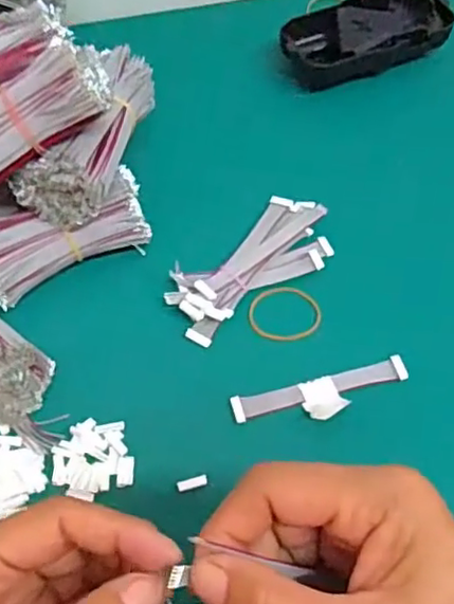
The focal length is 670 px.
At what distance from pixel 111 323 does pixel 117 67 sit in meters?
0.140

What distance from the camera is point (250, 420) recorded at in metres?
0.328

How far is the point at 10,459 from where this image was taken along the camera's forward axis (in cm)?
31.6

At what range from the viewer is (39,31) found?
343 mm

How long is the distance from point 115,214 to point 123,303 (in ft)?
0.157

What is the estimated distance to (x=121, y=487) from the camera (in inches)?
12.25

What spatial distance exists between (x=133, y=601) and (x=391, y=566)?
0.267 feet

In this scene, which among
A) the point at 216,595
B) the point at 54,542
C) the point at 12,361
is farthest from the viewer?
the point at 12,361

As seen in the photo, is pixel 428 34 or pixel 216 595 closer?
pixel 216 595

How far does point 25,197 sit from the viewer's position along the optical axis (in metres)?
0.346

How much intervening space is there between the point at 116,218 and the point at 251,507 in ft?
0.657

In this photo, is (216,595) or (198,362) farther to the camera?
(198,362)

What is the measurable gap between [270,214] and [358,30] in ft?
0.515

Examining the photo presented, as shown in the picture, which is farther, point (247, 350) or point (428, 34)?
point (428, 34)

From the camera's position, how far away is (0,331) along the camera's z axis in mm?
319

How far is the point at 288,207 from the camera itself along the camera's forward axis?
39.1cm

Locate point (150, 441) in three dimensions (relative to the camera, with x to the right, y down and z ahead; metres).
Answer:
(-0.037, 0.069, 0.324)

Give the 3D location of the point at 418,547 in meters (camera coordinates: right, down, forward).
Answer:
(0.056, 0.072, 0.192)

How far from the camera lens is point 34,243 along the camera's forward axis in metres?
0.351

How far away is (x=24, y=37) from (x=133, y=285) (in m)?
0.136

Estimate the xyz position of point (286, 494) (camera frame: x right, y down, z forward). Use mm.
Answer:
(19, 60, 206)

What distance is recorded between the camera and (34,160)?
32.9 centimetres

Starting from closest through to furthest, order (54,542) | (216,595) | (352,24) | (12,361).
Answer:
(216,595), (54,542), (12,361), (352,24)
